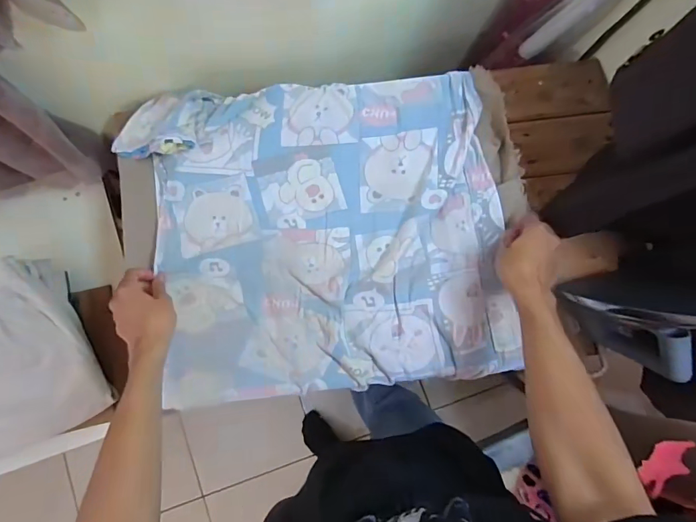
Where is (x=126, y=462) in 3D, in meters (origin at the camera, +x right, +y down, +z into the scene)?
(-0.226, 0.204, 0.416)

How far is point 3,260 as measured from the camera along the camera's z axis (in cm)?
62.9

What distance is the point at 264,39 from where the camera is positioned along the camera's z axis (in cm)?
94.0

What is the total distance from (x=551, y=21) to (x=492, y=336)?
524 mm

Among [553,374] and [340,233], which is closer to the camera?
[553,374]

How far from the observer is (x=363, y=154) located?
2.238 feet

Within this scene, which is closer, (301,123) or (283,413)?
(301,123)

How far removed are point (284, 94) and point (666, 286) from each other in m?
0.652

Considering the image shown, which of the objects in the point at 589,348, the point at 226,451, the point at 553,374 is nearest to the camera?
the point at 553,374

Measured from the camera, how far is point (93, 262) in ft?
2.512

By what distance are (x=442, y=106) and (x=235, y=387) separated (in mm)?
539

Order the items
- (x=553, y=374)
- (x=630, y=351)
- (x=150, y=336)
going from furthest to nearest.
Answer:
1. (x=630, y=351)
2. (x=150, y=336)
3. (x=553, y=374)

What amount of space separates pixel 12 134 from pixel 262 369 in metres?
0.481

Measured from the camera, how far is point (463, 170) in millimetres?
676

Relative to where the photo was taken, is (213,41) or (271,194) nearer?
(271,194)

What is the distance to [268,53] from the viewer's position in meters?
0.963

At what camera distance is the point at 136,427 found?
17.29 inches

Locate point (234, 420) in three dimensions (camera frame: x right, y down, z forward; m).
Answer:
(-0.393, 0.550, 1.437)

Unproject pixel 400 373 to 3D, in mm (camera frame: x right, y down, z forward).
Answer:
(75, 164, 621)

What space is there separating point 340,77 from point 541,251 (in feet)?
2.303

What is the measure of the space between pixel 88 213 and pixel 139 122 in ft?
0.805

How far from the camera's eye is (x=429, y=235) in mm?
658

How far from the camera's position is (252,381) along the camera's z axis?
61.3 cm
